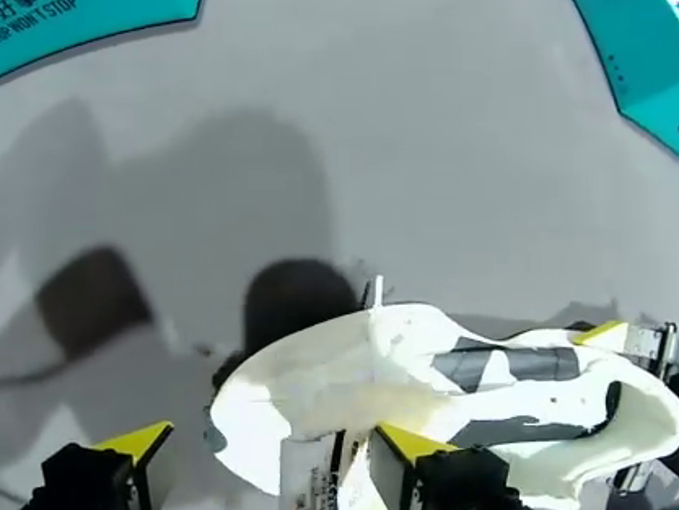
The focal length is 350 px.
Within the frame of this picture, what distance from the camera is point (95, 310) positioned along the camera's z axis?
0.186m

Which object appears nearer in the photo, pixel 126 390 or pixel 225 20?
pixel 126 390

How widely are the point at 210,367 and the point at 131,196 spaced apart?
0.407ft

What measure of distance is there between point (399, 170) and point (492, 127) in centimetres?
8.8

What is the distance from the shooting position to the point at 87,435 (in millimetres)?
177

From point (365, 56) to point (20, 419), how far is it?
0.397m

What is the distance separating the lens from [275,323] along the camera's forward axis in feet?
0.660

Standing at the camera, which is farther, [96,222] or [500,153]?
[500,153]

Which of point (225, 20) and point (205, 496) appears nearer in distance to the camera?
point (205, 496)

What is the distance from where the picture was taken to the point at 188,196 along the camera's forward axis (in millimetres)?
199

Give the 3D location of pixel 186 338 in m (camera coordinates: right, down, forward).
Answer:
(-0.094, 0.050, 0.194)

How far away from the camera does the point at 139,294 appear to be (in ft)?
0.627

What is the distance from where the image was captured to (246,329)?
0.652 feet

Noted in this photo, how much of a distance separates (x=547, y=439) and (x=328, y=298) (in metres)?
0.196

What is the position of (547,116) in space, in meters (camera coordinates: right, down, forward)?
(0.179, -0.122, 0.237)

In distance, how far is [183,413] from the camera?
19.0cm

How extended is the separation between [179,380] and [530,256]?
25.7 centimetres

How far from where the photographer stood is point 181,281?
0.641 ft

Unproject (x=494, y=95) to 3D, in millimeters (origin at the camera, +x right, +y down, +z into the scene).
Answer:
(123, -127, 231)

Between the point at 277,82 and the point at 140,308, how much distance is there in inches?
6.86

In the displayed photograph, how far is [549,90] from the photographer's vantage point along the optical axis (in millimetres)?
240
